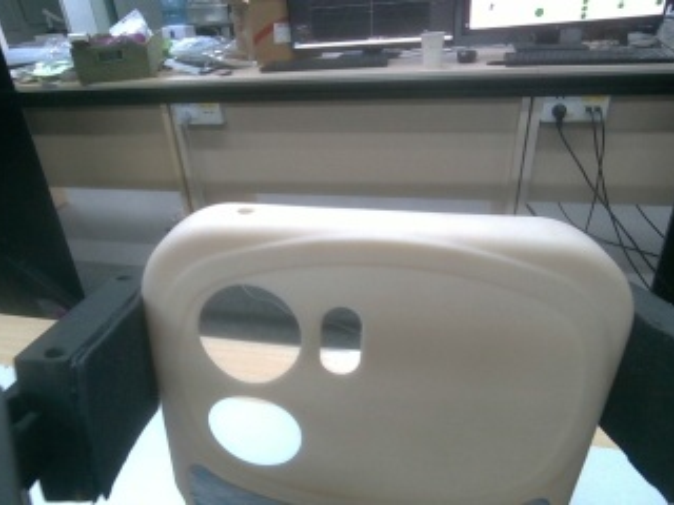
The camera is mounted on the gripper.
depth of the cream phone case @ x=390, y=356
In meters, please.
0.077 m
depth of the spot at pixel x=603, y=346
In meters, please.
0.073 m
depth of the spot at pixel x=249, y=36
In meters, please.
1.700 m
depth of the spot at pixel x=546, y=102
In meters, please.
1.337 m
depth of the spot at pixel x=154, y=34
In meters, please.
1.705 m
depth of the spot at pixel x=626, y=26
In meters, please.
1.579 m
